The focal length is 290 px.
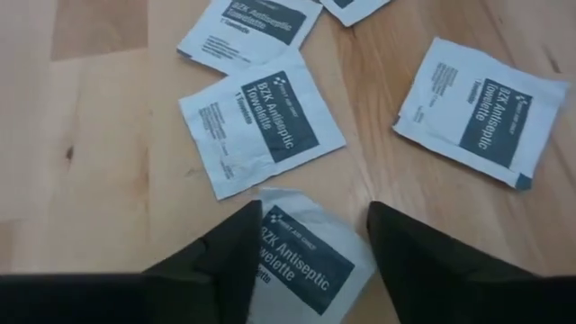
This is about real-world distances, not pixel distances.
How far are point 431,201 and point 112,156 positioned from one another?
0.317ft

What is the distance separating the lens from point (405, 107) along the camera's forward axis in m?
0.092

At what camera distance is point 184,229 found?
0.082 m

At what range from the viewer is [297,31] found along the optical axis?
98mm

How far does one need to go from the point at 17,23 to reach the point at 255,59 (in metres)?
0.090

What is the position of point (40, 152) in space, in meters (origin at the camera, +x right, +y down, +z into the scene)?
(-0.076, -0.003, 0.088)

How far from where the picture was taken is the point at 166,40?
0.102 m

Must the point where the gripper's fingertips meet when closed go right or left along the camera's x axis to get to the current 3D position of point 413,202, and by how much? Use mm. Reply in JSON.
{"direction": "right", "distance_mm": 26}

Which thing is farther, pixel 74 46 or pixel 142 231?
pixel 74 46

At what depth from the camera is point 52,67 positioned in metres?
0.101

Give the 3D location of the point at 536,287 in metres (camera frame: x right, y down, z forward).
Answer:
(0.033, 0.017, 0.039)

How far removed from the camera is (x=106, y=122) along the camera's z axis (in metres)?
0.092

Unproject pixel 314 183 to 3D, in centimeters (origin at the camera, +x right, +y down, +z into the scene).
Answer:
(0.7, 0.6, 8.6)

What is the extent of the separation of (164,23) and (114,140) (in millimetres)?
47

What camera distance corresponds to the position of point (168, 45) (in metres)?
0.100

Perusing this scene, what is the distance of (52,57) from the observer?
4.02 inches

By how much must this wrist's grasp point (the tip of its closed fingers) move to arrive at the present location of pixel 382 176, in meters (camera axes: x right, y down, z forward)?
(0.017, -0.014, -0.022)

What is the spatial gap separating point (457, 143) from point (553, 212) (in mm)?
33

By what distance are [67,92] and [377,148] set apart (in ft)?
0.333

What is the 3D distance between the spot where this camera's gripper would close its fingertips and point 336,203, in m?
0.026

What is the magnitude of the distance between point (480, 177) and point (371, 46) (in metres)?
0.054

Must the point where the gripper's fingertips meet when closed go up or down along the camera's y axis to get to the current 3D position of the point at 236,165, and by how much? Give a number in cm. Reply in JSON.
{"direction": "up", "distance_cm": 1.8}

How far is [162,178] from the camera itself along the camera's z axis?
8.6 cm
